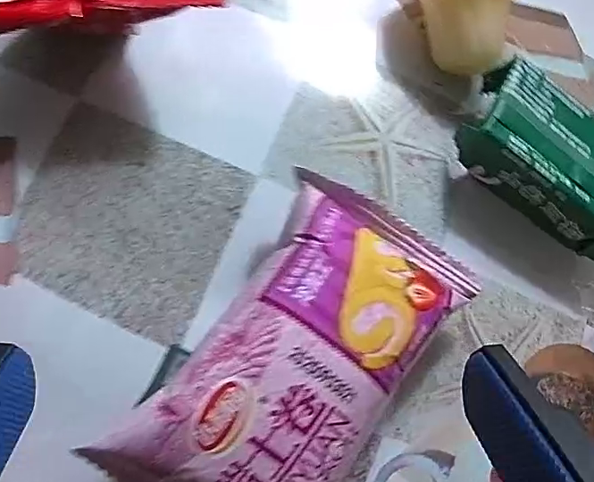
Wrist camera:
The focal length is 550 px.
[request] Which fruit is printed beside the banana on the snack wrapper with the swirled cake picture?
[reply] There is no banana on the wrapper; the fruit shown by the cake is a strawberry.
[request] please estimate depth for the pink snack packet @ (x=293, y=388)
[reply] about 123 mm
[request] Give me the depth of the jelly cup @ (x=467, y=12).
[reply] about 176 mm
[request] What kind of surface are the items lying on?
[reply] A white and grey checkered surface with starfish patterns
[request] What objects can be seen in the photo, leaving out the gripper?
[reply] Pink snack packet, green box, pale yellowish cup, red package
